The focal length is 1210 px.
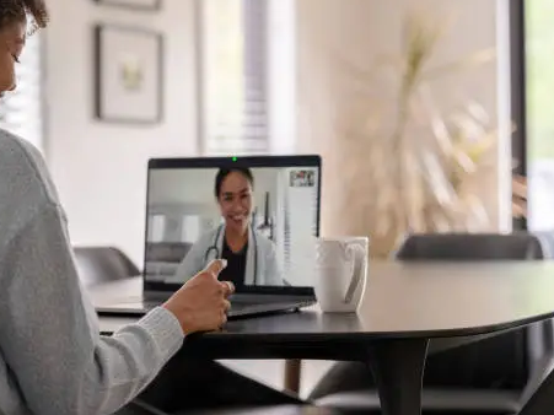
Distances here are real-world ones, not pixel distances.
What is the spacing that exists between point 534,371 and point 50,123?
206cm

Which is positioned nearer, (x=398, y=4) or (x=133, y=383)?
(x=133, y=383)

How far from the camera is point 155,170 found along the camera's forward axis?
6.95ft

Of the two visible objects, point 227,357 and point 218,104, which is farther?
point 218,104

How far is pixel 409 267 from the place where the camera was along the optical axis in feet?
9.52

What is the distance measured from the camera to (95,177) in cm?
442

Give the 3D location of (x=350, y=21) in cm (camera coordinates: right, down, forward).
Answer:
(35, -90, 584)

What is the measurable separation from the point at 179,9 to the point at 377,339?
11.1 ft

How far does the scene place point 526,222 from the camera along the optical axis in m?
5.73

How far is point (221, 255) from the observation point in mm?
1946

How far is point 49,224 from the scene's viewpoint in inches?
52.9

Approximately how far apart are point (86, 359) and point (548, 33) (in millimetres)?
4655

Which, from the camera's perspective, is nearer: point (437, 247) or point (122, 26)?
point (437, 247)

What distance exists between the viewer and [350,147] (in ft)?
19.0

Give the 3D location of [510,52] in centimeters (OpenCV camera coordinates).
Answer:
(111, -74, 574)

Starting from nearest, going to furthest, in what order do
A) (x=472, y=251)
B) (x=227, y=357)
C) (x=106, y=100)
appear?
(x=227, y=357) → (x=472, y=251) → (x=106, y=100)

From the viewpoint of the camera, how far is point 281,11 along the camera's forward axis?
546 cm

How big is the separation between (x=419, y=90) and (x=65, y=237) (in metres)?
4.50

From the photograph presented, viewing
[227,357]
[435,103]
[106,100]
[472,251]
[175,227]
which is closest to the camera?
[227,357]

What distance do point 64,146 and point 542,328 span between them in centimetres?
202

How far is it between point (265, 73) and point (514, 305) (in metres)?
3.61

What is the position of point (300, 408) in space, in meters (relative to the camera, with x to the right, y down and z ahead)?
(0.05, 0.40, 2.45)

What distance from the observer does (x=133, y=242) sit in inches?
182
